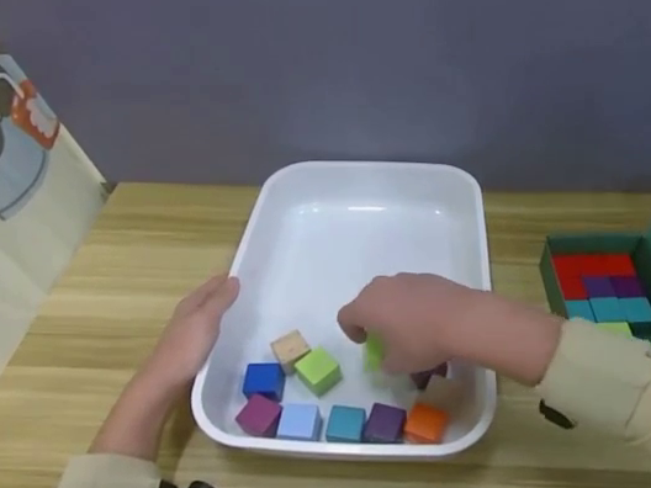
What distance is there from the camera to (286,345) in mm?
572

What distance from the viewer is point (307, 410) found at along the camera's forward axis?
0.531m

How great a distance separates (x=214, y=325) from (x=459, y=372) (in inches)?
9.09

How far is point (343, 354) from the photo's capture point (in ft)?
1.920

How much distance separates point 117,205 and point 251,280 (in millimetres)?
268

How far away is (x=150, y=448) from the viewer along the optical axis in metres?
0.498

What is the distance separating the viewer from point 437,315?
42.0 centimetres

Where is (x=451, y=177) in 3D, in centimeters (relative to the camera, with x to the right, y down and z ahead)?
(14.0, -8.1, 62.6)

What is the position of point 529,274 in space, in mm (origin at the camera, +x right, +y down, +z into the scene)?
(228, 39, 632)

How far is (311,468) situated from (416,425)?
0.316 feet

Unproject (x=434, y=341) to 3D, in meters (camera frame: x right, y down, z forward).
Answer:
(0.076, 0.075, 0.407)

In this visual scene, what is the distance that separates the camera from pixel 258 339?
0.601 metres

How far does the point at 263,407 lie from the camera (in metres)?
0.534

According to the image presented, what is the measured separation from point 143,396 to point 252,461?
0.116 m

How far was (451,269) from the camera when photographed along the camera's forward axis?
1.890ft

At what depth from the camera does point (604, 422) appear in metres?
0.339
